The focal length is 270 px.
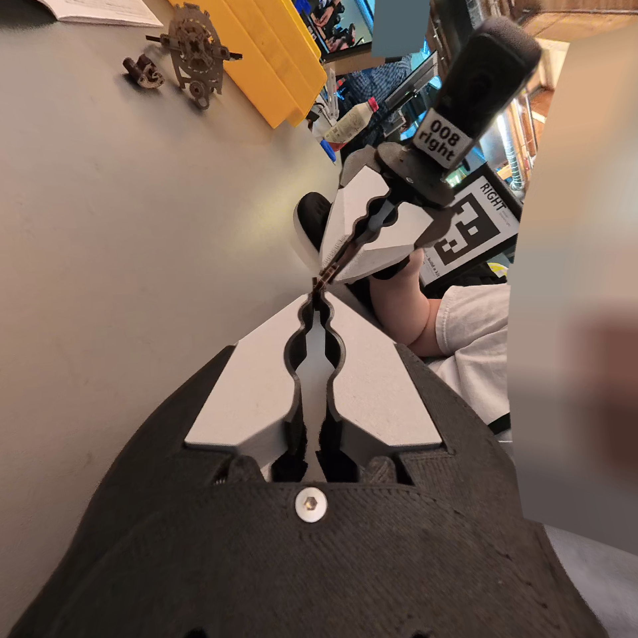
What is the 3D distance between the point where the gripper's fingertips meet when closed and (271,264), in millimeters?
106

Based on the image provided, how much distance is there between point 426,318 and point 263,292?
303 millimetres

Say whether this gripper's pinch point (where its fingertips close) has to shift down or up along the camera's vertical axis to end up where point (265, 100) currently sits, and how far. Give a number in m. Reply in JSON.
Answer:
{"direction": "up", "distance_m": 0.297}

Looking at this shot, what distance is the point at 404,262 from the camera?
0.669 feet

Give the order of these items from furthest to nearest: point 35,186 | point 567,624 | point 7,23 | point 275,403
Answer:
point 7,23 > point 35,186 > point 275,403 > point 567,624

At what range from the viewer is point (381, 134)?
1.90 metres

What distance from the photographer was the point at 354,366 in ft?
0.28

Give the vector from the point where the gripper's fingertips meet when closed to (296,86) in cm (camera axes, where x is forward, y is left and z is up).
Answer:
(21.4, 3.0, 30.4)

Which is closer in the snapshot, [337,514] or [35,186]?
[337,514]

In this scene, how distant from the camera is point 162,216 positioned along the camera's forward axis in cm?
16.6

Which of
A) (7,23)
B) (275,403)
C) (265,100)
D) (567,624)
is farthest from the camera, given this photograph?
(265,100)

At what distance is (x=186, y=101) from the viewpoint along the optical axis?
0.809 feet

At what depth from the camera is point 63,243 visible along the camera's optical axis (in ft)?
0.38

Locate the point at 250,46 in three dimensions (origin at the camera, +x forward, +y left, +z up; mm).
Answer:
(337, 86, 343)

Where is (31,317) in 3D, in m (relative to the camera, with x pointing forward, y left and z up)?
(0.098, 0.105, 0.001)

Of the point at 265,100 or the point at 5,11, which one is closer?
the point at 5,11

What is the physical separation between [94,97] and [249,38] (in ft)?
0.90

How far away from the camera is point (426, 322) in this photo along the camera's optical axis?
0.43 metres

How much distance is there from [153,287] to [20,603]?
4.55 inches

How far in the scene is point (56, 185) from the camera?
0.408 feet

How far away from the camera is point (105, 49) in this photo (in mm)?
191

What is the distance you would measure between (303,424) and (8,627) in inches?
5.37

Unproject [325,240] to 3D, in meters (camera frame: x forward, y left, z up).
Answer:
(0.155, -0.004, 0.045)

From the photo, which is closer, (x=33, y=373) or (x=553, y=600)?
(x=553, y=600)

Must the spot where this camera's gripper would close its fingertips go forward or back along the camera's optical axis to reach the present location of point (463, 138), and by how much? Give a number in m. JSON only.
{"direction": "forward", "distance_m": 0.045}

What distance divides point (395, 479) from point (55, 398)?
0.11 meters

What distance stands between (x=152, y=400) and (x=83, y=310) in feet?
0.15
